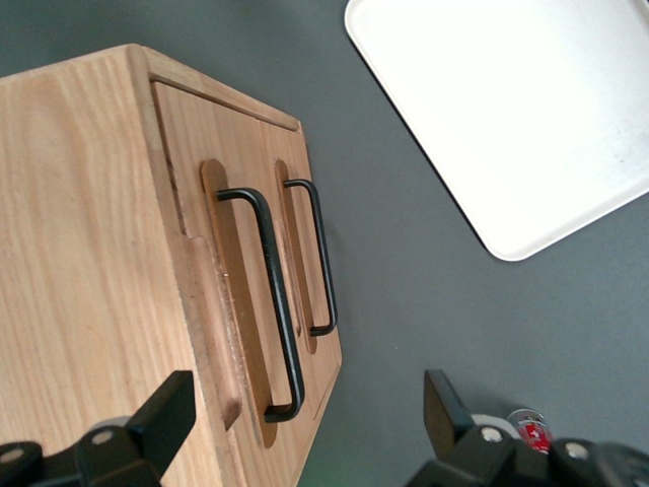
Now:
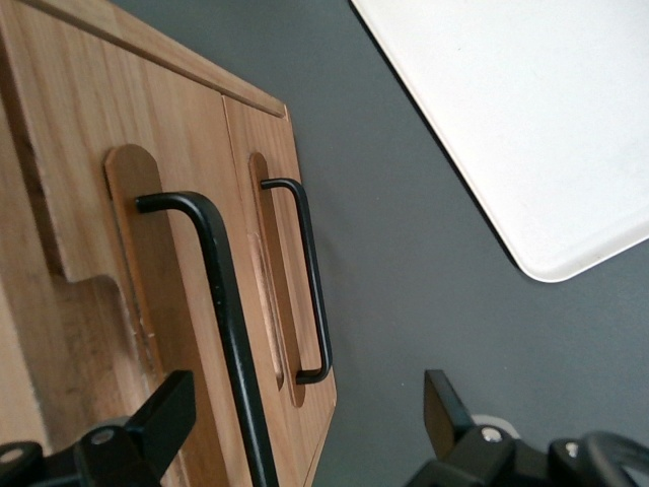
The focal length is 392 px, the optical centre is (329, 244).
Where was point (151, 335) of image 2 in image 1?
[226, 275]
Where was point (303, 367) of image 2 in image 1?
[315, 324]
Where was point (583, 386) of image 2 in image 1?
[542, 346]
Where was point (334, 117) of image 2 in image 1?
[338, 130]
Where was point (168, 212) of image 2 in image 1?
[232, 201]
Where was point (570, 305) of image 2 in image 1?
[529, 280]
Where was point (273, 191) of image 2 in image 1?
[292, 189]
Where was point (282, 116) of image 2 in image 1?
[297, 130]
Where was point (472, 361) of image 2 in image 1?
[452, 327]
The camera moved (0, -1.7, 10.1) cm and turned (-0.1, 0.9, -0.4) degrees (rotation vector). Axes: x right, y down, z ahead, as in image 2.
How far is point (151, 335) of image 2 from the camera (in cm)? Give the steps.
Same point in image 1: (226, 275)
Lens distortion: small
Corrected for the turn = (226, 275) rotated by (0.1, -0.9, 0.4) degrees = (219, 274)
Parallax in x = 219 − 151 = 68 px
Pixels from centre = 219 − 329 = -110 px
Depth = (focal length × move right − pixels from centre × move ahead) / parallax = (392 × 0 − (-110) × 10.1) / 68 = (0 − (-1111)) / 68 = 1111 / 68 = 16.3 cm
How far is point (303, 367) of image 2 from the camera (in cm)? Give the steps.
Same point in image 1: (315, 324)
Lens distortion: small
Corrected for the turn = (315, 324) rotated by (0.1, -0.9, 0.4) degrees = (308, 323)
Parallax in y = 323 − 367 = -44 px
Pixels from centre = 323 − 244 = 79 px
Depth = (focal length × move down − pixels from centre × move ahead) / parallax = (392 × (-1.7) − 79 × 10.1) / (-44) = (-666.4 − 797.9) / (-44) = -1464.3 / (-44) = 33.3 cm
